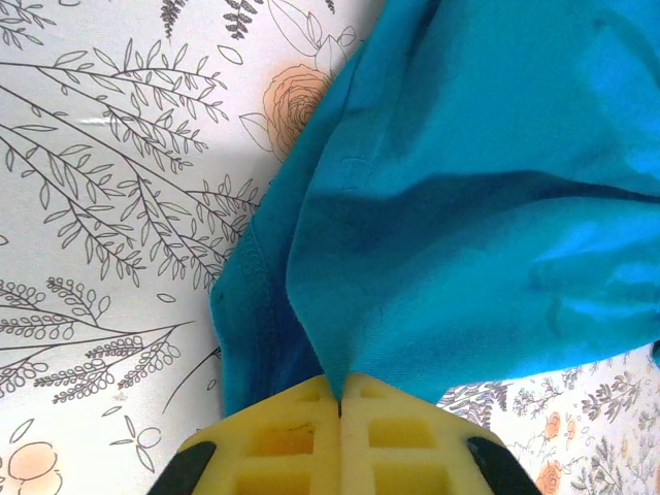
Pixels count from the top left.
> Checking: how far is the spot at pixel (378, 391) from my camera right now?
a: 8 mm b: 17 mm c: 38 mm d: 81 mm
d: 81 mm
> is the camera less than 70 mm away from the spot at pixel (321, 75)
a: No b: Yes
a: No
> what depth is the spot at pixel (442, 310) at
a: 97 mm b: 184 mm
b: 184 mm
